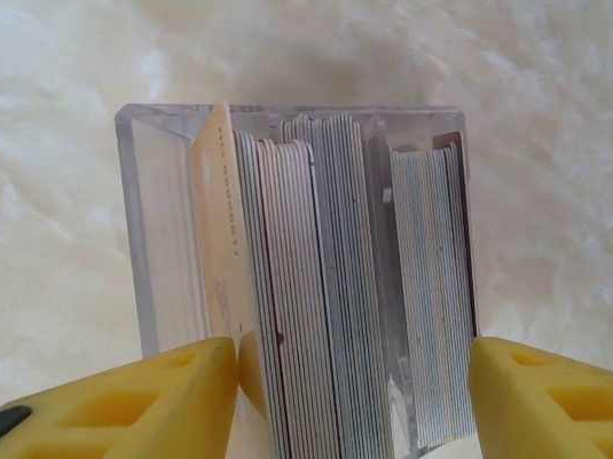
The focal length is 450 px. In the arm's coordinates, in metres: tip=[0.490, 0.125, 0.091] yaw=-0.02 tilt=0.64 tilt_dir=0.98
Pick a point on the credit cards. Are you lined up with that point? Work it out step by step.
Credit cards: pixel (329, 287)
Where the gripper would land if lowered vertically: (334, 344)
Gap right in the picture: about 0.000 m
Gap up in the picture: about 0.013 m
Picture right, in the arm's axes = (cos(yaw), sin(yaw)) = (cos(-0.02), sin(-0.02)) = (1.000, -0.020)
Picture up, in the arm's axes = (-sin(yaw), cos(yaw)) = (0.020, 1.000)
Move = gap right * picture right + gap up * picture up = 0.000 * (1.000, -0.020) + 0.013 * (0.020, 1.000) = (0.000, 0.013) m
New position = tip + move = (0.490, 0.125) + (0.000, 0.013) = (0.490, 0.138) m
Length of the move = sqrt(0.000^2 + 0.013^2) = 0.013 m
Lined up (within 0.02 m)? 0.013 < 0.02, so yes
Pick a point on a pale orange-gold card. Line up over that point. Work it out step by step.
Pale orange-gold card: pixel (220, 242)
Where the gripper would land if lowered vertically: (334, 344)
Gap right in the picture: about -0.024 m
Gap up in the picture: about 0.024 m
Picture right, in the arm's axes = (cos(yaw), sin(yaw)) = (cos(-0.02), sin(-0.02)) = (1.000, -0.020)
Picture up, in the arm's axes = (-sin(yaw), cos(yaw)) = (0.020, 1.000)
Move = gap right * picture right + gap up * picture up = -0.024 * (1.000, -0.020) + 0.024 * (0.020, 1.000) = (-0.024, 0.024) m
New position = tip + move = (0.490, 0.125) + (-0.024, 0.024) = (0.466, 0.149) m
Length of the move = sqrt((-0.024)^2 + 0.024^2) = 0.034 m
Already lined up (within 0.02 m)? 0.034 >= 0.02, so no
